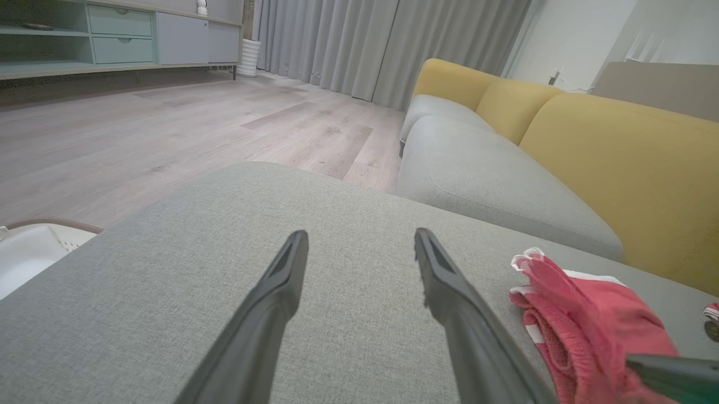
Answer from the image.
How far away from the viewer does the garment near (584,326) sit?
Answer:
about 0.22 m
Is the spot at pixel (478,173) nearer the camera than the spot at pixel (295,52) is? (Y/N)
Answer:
Y
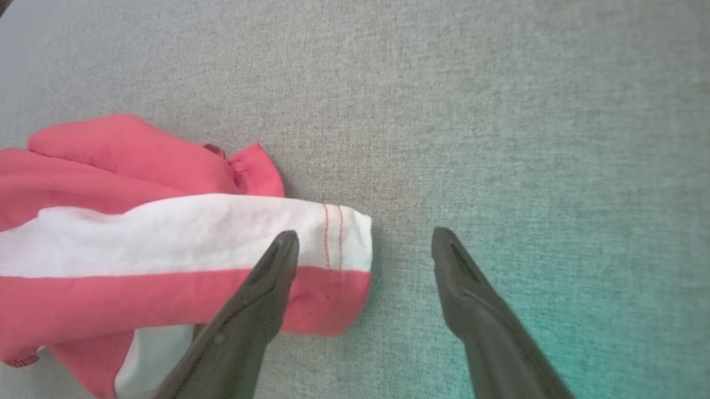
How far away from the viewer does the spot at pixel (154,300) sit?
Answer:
about 0.11 m
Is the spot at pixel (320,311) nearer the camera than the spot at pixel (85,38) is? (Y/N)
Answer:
Y
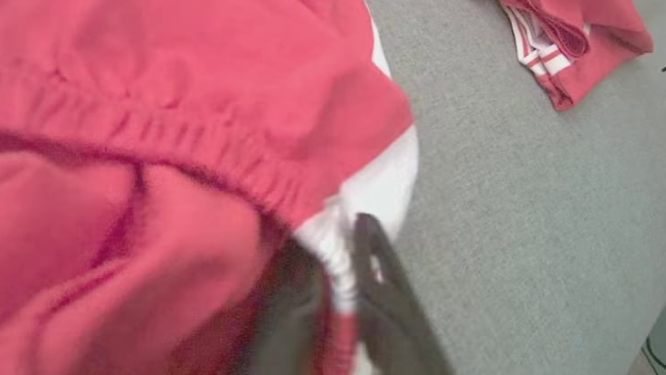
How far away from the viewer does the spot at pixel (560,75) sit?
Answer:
about 0.28 m
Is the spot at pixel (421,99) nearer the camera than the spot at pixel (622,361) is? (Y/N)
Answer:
Y
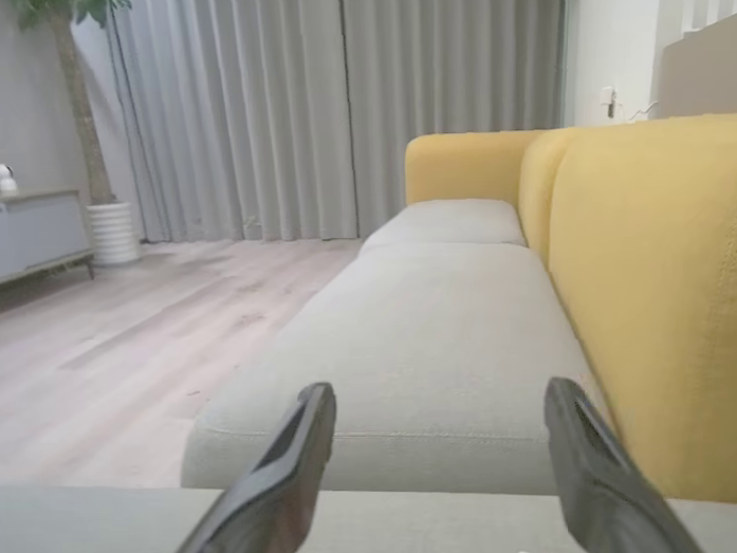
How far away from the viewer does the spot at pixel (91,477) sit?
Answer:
about 1.17 m
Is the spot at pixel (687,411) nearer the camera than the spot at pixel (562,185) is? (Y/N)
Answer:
Y
